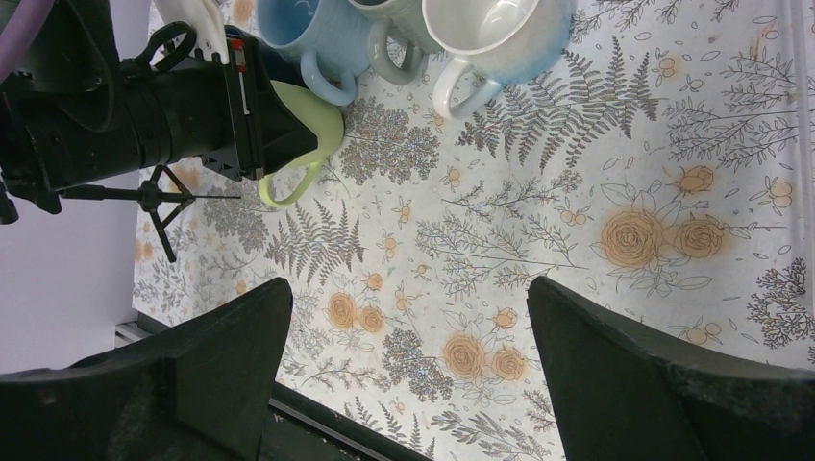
Measured at the fingertips, my distance to the green mug at (318, 114) is 0.282 meters.
Distance from the claw tips to the white mug at (487, 31) is estimated at 0.293 meters.
In the left-right direction, the light blue mug at (315, 31) is displaced from the claw by 0.082 meters to the left.
The light blue mug at (315, 31) lies at roughly 0.357 meters from the camera.
